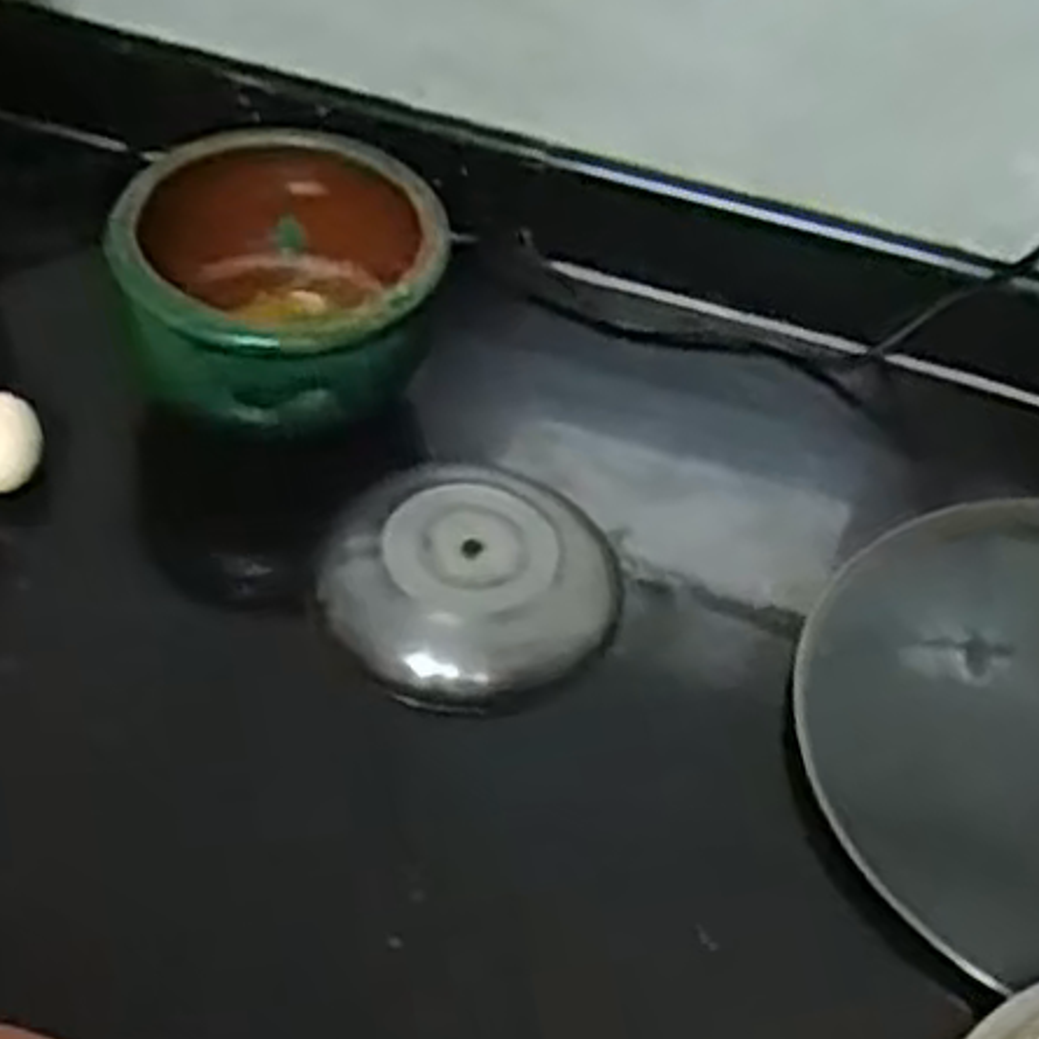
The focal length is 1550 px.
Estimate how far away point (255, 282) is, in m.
0.741
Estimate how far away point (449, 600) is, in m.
0.726
